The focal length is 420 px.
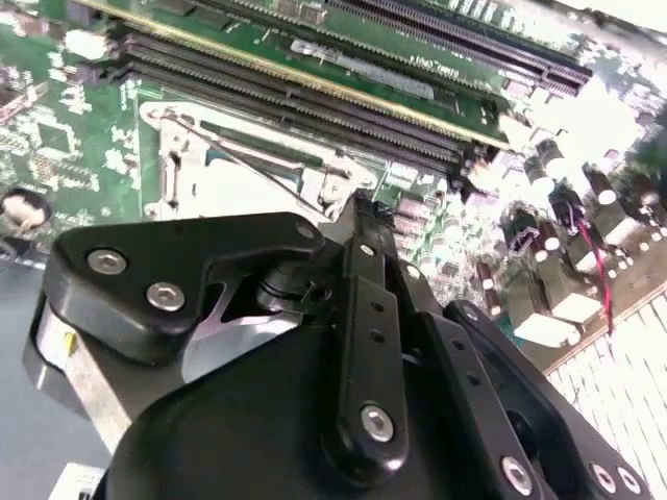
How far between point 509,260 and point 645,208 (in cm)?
5.9

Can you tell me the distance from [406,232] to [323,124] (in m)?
0.064

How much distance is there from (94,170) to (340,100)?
0.124 m

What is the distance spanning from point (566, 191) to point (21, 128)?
0.239 meters

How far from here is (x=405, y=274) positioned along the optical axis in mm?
122

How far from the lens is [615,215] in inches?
6.55

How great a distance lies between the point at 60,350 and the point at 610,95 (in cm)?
17.8

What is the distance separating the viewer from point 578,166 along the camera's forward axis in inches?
6.46

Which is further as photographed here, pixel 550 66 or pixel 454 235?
pixel 454 235

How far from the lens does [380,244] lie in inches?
5.29

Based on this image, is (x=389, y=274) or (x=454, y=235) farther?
(x=454, y=235)

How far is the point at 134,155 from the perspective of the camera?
18.6 centimetres

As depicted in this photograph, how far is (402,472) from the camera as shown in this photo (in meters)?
0.065

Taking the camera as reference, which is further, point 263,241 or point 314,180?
point 314,180

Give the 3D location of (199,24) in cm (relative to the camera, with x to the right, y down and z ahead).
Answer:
(-3.9, -6.6, 12.1)

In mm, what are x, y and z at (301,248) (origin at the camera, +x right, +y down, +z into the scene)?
(-8, 0, 104)

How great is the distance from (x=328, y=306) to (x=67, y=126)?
15.3 centimetres

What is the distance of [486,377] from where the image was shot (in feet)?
0.277

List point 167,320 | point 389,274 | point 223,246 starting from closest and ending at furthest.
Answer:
point 167,320
point 223,246
point 389,274

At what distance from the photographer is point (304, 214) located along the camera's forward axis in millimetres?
189

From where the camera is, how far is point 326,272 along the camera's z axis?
0.111m

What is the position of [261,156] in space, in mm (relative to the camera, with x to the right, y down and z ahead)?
(-29, -38, 173)

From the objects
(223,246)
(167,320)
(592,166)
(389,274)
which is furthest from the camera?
(592,166)
